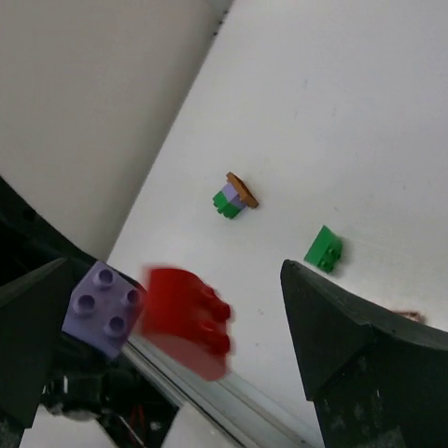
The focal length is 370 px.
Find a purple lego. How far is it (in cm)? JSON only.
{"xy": [105, 307], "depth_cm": 15.9}
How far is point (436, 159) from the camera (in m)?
0.393
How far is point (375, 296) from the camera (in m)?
0.382
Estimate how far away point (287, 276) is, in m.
0.138
